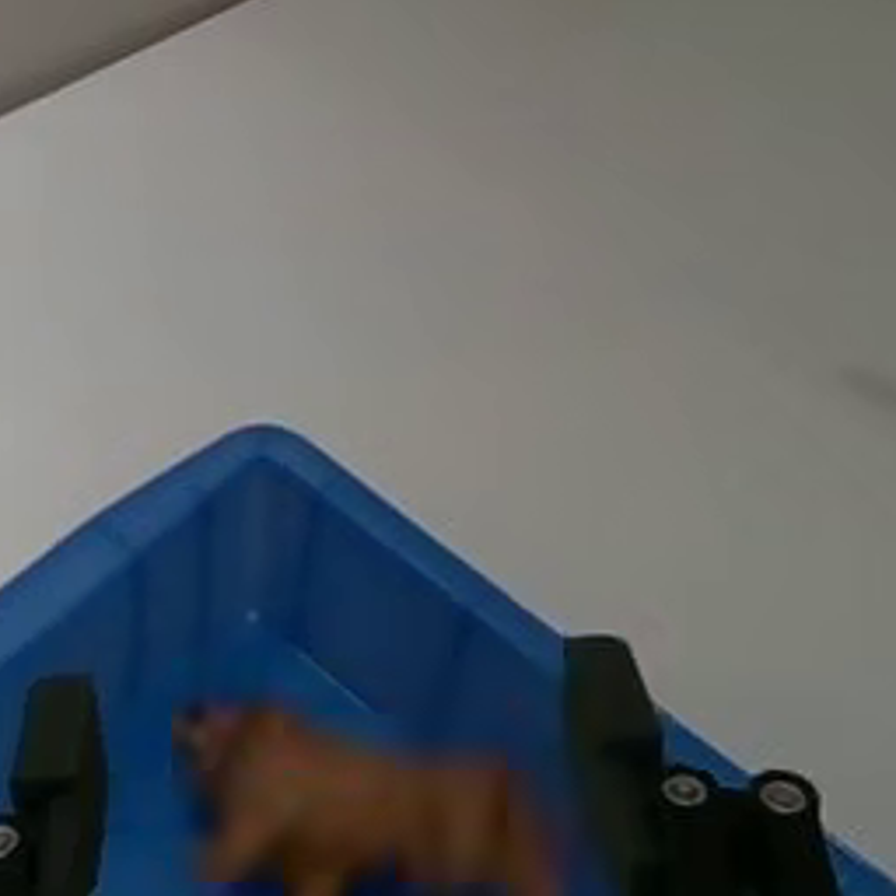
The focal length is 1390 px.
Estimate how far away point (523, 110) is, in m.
0.579
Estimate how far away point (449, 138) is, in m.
0.560
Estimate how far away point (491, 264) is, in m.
0.502
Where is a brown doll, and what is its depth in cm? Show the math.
Position in the image: (320, 810)
Endpoints: (215, 826), (547, 847)
Size in the image = √((547 − 215)² + (847 − 826)²) = 333 px
Real size ≈ 7.8 cm
Depth = focal length × real size ÷ size in the image = 1390 × 7.8 ÷ 333 = 32.6 cm
